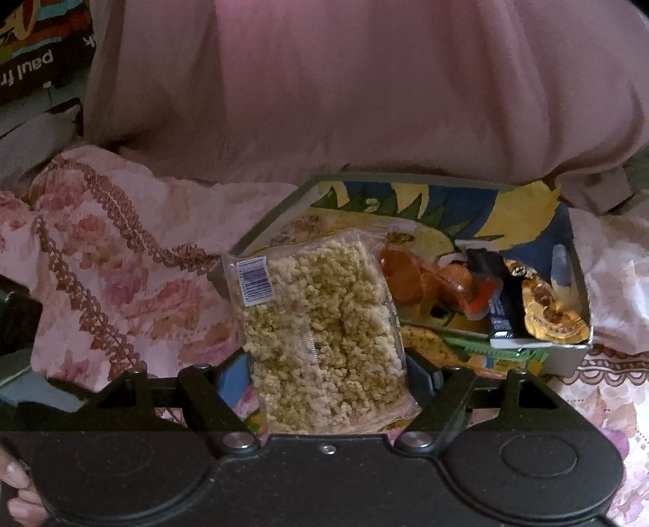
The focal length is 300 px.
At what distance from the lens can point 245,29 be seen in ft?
1.439

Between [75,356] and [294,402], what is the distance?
37.8 cm

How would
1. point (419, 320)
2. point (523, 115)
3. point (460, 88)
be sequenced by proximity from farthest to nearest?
point (460, 88) > point (523, 115) > point (419, 320)

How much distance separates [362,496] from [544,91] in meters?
0.474

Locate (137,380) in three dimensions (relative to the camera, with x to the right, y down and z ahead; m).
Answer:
(-0.060, 0.032, 0.079)

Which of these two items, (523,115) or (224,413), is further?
(523,115)

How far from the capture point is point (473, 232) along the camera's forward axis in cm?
32.5

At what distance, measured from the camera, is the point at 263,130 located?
61.5 cm

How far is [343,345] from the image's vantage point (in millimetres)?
118

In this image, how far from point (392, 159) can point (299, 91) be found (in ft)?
0.825

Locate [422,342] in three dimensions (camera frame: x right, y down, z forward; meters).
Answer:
(0.061, 0.040, 0.186)

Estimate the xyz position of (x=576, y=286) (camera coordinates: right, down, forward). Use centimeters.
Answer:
(21.3, 0.5, 19.6)

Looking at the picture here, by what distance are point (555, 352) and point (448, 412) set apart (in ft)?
0.488

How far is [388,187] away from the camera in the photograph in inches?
16.42

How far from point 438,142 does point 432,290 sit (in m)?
0.331

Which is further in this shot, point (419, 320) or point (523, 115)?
point (523, 115)

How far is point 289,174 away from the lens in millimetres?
521

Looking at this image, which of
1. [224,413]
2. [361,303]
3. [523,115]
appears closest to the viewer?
[224,413]

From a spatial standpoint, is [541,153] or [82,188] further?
[82,188]

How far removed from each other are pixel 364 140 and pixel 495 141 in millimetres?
240

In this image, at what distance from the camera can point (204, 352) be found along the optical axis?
0.279 meters

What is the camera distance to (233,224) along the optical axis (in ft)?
1.359

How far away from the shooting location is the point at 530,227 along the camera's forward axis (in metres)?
0.297
